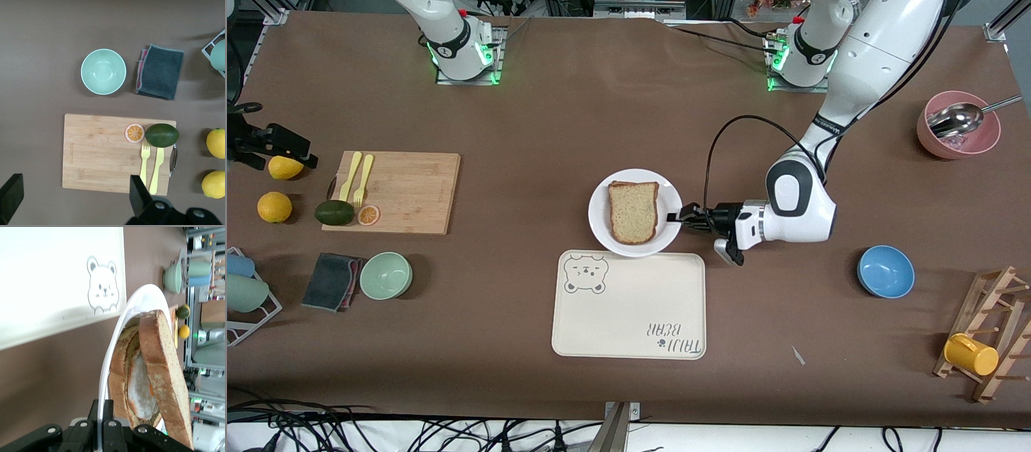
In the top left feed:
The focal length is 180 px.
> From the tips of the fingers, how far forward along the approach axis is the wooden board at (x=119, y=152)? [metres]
0.372 m
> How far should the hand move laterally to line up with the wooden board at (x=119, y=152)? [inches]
Right by 4.0 in
